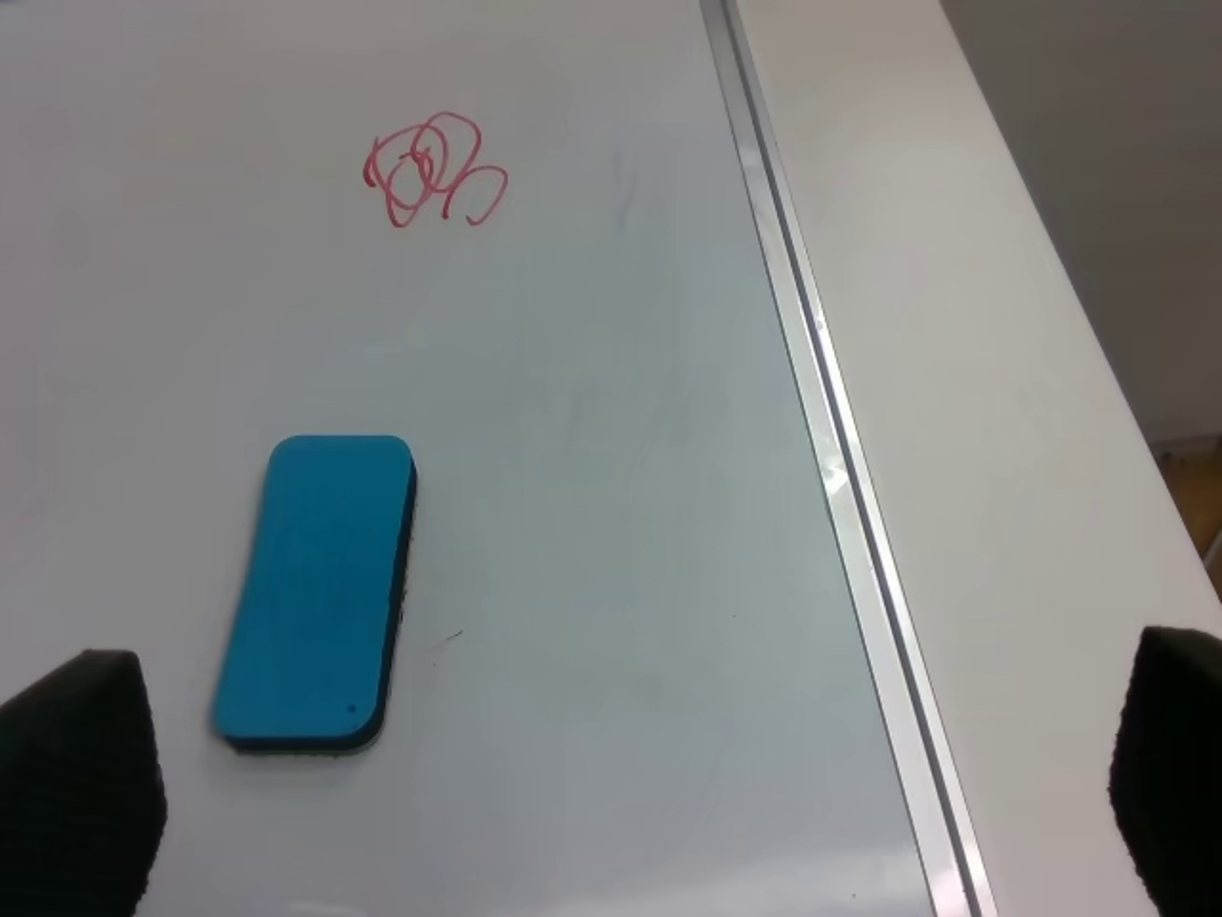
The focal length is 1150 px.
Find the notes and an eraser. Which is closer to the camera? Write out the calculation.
Notes: at (434, 172), depth ≈ 57.3 cm
Eraser: at (316, 593), depth ≈ 40.6 cm
Depths: 40.6 < 57.3
Closer to the camera: eraser
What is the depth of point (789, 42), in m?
0.630
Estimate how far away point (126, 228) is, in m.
0.555
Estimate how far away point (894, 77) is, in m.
0.607
